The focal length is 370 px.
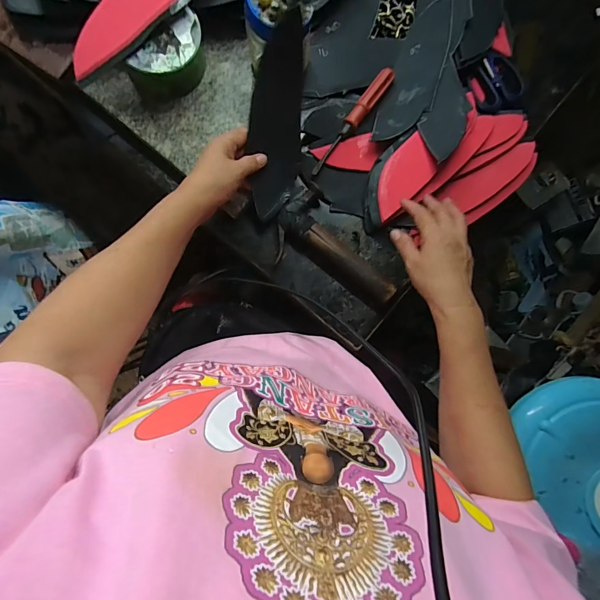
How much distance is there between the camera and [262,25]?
0.387m

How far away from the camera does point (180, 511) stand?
16.7cm

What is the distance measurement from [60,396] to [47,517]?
8.6cm

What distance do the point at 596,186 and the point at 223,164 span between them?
118.7 centimetres

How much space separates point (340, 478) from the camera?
22.7 centimetres

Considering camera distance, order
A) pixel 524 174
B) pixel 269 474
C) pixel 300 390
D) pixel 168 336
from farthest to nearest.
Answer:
pixel 524 174 → pixel 168 336 → pixel 300 390 → pixel 269 474

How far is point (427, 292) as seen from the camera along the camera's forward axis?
0.396m

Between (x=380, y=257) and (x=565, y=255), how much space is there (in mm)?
1127

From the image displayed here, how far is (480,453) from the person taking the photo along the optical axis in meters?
0.332

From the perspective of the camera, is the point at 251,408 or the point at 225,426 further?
the point at 251,408

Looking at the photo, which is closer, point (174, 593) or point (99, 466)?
point (174, 593)

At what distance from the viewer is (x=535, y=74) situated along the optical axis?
0.542m

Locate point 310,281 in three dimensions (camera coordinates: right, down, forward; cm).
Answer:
(1.4, -2.5, 49.6)

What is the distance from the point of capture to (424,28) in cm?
50.4

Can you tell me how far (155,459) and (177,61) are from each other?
44.2 cm

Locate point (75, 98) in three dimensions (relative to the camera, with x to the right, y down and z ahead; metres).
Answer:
(-0.298, -0.266, 0.483)

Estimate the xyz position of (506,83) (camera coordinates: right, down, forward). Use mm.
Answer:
(301, -316, 533)

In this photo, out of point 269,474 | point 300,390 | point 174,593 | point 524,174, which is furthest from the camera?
point 524,174

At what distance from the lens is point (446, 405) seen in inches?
14.74

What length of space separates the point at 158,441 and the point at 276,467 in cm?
7.0

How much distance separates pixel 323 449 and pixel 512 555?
0.405 ft

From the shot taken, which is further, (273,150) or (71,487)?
(273,150)

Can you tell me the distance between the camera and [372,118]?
50.1 cm
